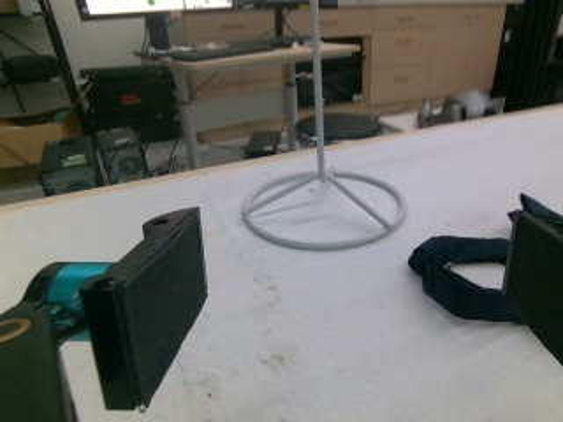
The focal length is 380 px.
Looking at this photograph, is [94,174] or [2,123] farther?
[2,123]

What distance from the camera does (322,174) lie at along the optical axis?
0.31m

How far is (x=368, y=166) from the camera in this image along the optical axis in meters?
0.40

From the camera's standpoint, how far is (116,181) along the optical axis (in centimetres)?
160.8

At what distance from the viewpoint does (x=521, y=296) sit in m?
0.09

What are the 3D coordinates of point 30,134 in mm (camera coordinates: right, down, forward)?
(-1314, -404, 2133)

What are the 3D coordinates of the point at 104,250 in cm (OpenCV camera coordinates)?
(-12.9, 2.9, 29.4)

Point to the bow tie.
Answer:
(461,271)

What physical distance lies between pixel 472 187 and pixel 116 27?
2.97 m

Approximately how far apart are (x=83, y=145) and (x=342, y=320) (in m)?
1.58

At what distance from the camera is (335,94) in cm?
285.5

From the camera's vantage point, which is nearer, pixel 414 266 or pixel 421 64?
pixel 414 266

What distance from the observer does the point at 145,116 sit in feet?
8.68

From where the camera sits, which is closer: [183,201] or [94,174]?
[183,201]

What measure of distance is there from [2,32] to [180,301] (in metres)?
3.23

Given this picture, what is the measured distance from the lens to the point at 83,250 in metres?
0.30

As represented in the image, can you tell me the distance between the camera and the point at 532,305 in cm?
8.5

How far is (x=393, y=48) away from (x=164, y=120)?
175.1 cm
